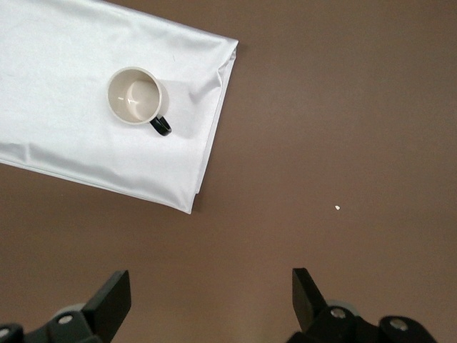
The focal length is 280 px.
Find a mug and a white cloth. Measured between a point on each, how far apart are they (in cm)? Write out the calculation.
Mug: at (137, 96), depth ≈ 53.7 cm
White cloth: at (64, 46), depth ≈ 51.8 cm
Difference in the image plane ≈ 16.1 cm
Depth difference = 53.7 - 51.8 = 1.9 cm
Total distance = √(difference in the image plane² + depth difference²) = √(16.1² + 1.9²) = 16.2 cm
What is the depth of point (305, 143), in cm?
56.0
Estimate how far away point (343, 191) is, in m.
0.58
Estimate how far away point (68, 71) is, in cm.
52.6
